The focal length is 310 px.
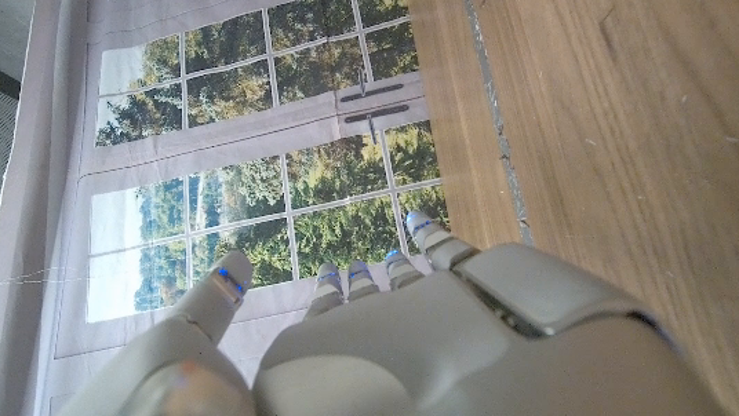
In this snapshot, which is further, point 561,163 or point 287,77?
point 287,77

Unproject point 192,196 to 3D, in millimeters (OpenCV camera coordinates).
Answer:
(-346, -20, 585)

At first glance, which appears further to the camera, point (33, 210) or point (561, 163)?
point (33, 210)

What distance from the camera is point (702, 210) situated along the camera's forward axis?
5.26 inches

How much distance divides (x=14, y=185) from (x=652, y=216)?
3.137ft

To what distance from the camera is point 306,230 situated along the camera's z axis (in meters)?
0.557

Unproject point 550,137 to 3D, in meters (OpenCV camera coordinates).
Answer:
(0.128, -0.045, 0.229)

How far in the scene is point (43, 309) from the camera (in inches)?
20.95

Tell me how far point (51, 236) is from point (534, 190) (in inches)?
32.52

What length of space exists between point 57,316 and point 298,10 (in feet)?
2.397

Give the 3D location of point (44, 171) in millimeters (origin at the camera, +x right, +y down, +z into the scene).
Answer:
(-670, -69, 604)

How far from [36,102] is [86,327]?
1.581ft

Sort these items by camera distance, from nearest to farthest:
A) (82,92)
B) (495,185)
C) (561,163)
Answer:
(561,163), (495,185), (82,92)

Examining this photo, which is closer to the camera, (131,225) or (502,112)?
(502,112)

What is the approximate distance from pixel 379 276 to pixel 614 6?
0.429 metres

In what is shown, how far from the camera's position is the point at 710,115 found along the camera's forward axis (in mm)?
127

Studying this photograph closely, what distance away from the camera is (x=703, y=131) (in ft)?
0.427

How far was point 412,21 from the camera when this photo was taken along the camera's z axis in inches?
24.91

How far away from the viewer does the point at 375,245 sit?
0.545 metres

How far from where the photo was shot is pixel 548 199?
0.242m

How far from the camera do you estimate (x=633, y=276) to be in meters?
0.171

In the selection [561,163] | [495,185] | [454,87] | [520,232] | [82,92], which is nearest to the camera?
[561,163]

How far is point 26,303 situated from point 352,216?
0.617 m
